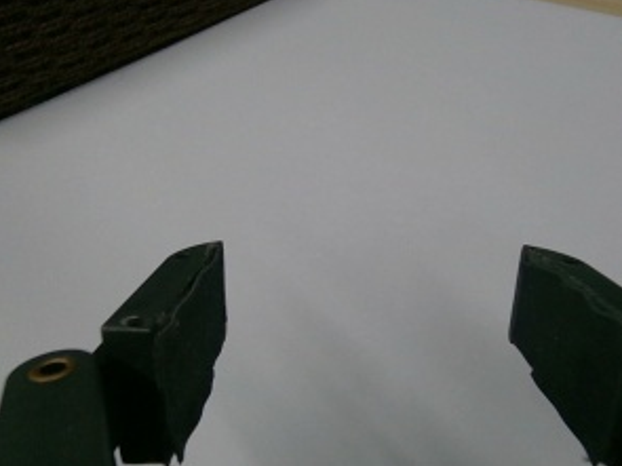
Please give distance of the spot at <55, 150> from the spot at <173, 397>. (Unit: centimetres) It comes to 31.3 cm.
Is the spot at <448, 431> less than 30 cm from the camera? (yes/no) Yes
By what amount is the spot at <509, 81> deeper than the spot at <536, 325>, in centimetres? Close to 22.5 cm.
